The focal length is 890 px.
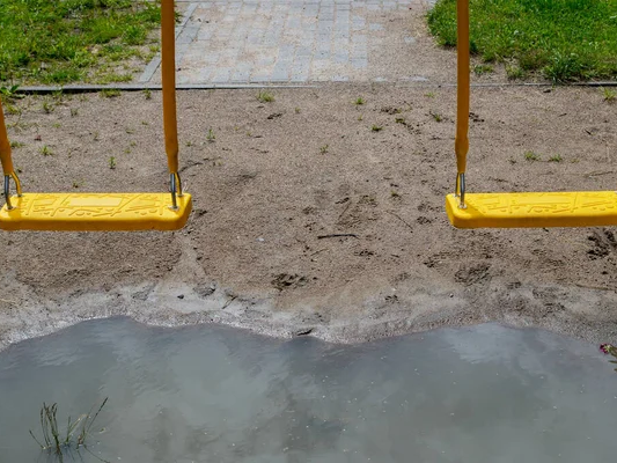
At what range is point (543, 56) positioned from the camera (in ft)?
24.3

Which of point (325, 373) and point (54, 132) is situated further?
point (54, 132)

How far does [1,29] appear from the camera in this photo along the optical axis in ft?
27.6

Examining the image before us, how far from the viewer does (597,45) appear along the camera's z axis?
24.9ft

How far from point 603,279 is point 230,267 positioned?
2.01 m

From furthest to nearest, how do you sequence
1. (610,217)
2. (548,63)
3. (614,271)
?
(548,63) → (614,271) → (610,217)

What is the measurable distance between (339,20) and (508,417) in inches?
216

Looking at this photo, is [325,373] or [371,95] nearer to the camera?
[325,373]

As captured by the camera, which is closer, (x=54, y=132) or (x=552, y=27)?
(x=54, y=132)

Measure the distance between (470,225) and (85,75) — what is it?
496cm

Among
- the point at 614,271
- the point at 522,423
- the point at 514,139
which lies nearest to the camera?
the point at 522,423

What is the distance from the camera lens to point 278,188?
18.5 feet

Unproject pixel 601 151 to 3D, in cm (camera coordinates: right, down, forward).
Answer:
(197, -54, 601)

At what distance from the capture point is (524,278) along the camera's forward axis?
189 inches

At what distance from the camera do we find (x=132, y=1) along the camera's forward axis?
9.26 meters

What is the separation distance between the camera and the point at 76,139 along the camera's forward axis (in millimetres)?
6385

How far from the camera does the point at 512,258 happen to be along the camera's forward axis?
4.94m

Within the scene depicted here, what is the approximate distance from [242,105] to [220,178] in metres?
1.28

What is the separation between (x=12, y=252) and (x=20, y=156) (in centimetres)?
123

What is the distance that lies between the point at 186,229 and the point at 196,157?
91cm

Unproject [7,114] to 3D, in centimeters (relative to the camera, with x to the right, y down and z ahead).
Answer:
(-228, -89, 679)

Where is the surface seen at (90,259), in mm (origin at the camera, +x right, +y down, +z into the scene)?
(-1222, 159, 5034)

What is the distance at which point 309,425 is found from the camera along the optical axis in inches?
162
